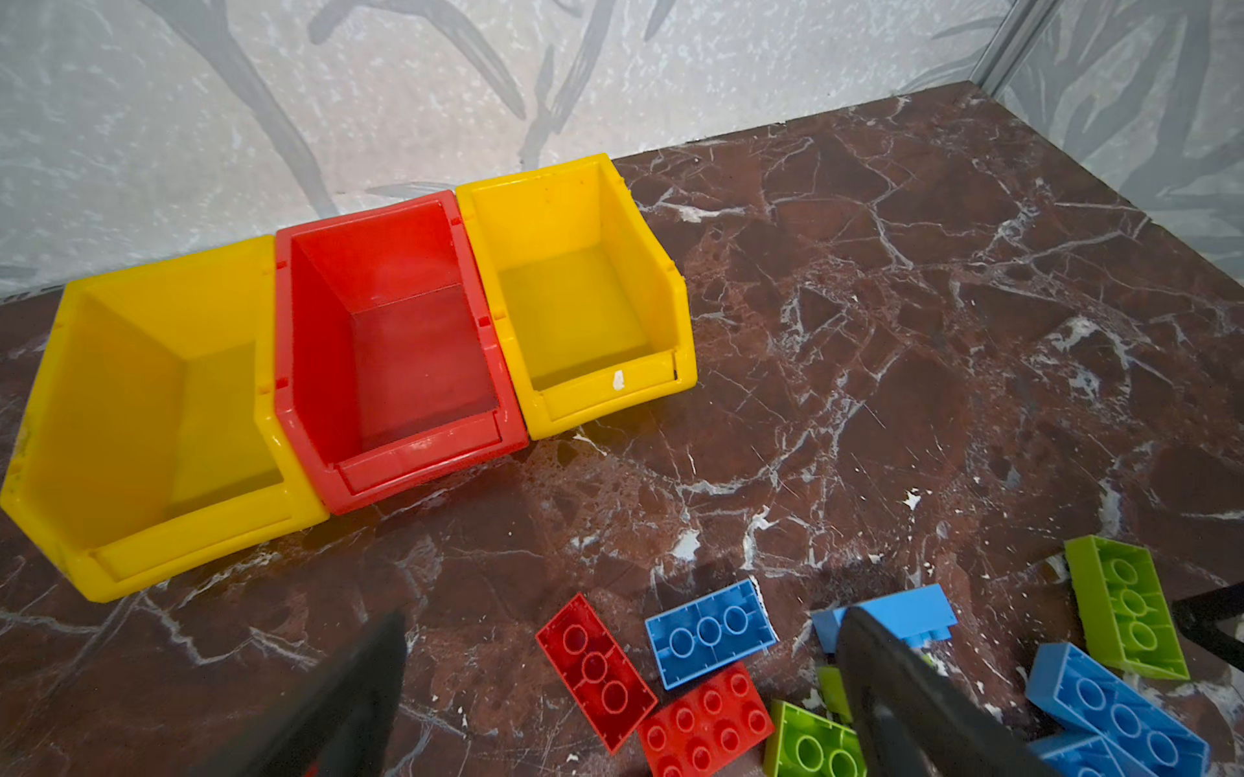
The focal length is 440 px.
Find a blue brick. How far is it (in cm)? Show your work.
Position in the image: (702, 635)
Edge pixels: (656, 655), (764, 610)
Span in pixels = sqrt((764 - 656)**2 + (655 - 610)**2) = 117 px
True span ~ 6.4 cm
Distance from the camera = focal length * true span / span in pixels = 440 * 6.4 / 117 = 24.1 cm
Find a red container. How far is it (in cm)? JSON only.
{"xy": [395, 390], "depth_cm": 32.6}
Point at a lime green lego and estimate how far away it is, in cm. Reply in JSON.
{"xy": [1129, 629], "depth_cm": 24.0}
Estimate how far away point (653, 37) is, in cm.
41.6
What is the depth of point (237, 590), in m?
0.262
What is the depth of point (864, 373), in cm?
34.2
